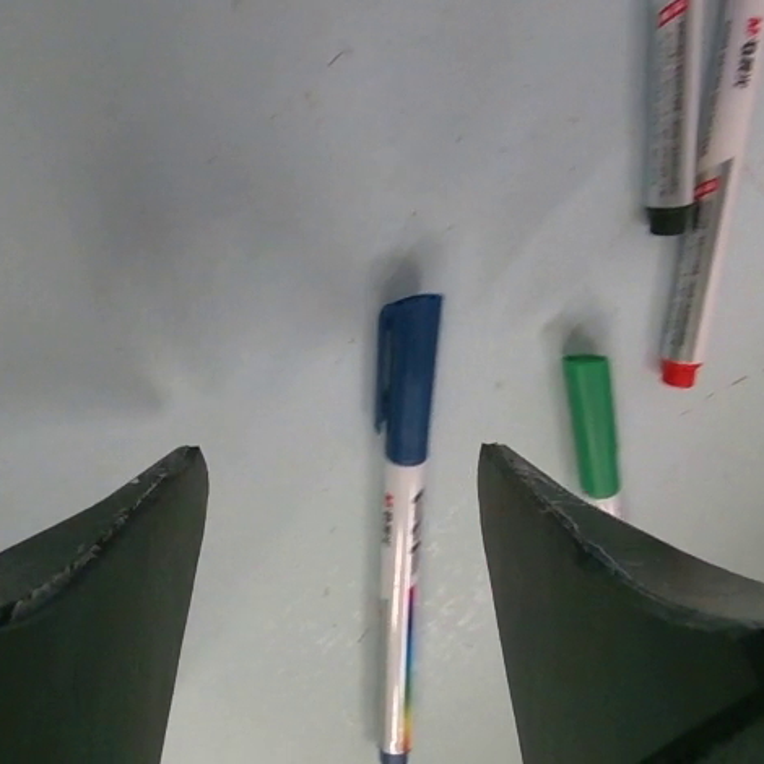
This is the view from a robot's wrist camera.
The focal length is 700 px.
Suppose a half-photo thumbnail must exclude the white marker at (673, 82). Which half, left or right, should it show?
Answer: left
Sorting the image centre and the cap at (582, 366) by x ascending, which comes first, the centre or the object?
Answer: the centre
